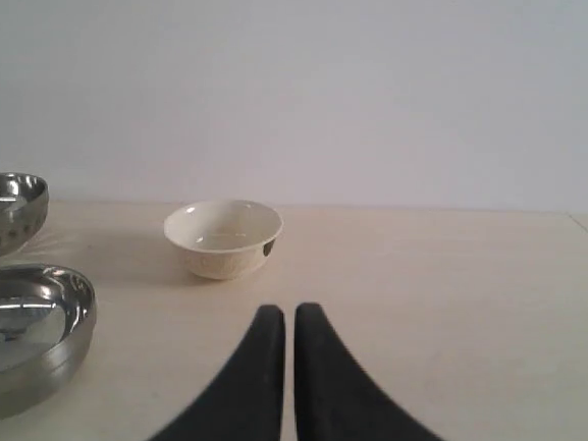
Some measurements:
From the spot at (384, 312), how far is the white bowl @ (224, 237) (cm)? Answer: 21.0 cm.
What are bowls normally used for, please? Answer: Holding food or liquids.
Which has the larger depth value, the spot at (360, 99) or the smooth steel bowl @ (19, 333)? Answer: The spot at (360, 99).
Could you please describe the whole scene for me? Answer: A pale, light-coloured table stands in front of a plain greyish wall. Two shiny metal bowls sit at the left, partly cut off by the edge of the picture, and a cream-coloured bowl sits towards the back. Dark gripper fingers reach in from the bottom, and much of the right side of the table is empty.
What's the distance from my viewpoint to the white bowl @ (224, 237) (cm)? Answer: 59.0 cm.
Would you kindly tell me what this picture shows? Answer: It shows a few bowls on a light tabletop against a plain wall, with dark gripper fingers in the foreground.
